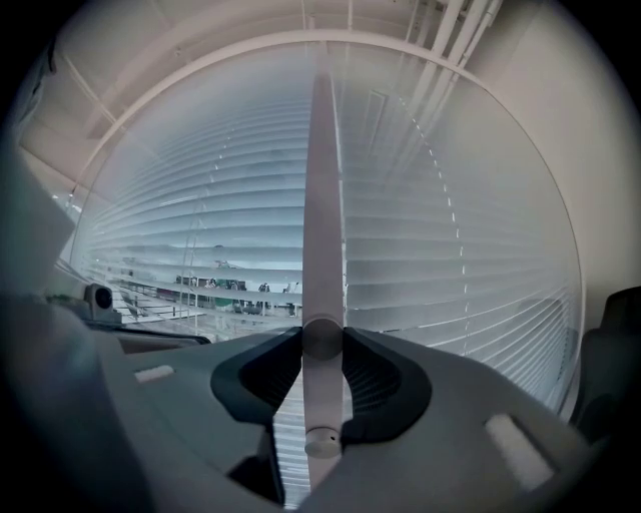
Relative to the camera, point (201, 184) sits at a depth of 19.1cm.
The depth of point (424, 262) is 15.3cm.
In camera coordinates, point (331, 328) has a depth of 10.2cm.
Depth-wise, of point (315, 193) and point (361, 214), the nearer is point (315, 193).
